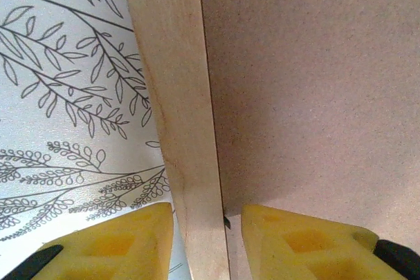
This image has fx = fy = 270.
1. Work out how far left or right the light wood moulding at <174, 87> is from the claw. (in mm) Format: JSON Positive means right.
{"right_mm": -12}
